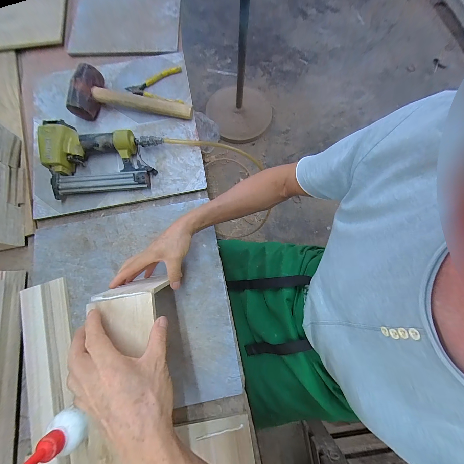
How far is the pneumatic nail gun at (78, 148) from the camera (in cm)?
45.6
